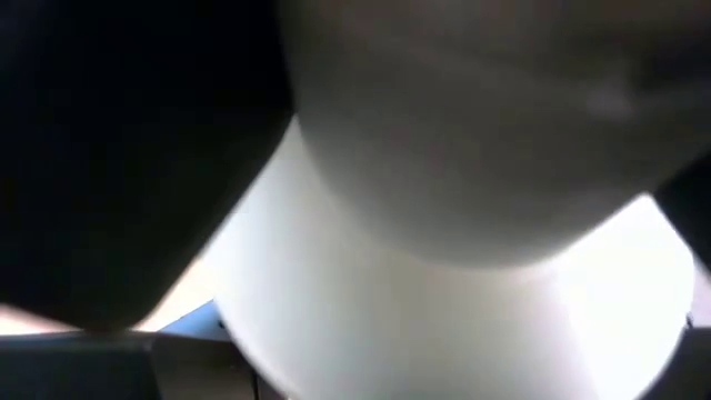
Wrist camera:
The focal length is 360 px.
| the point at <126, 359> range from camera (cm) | 3.5 |
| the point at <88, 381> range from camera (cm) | 3.6 |
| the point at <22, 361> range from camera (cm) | 3.5 |
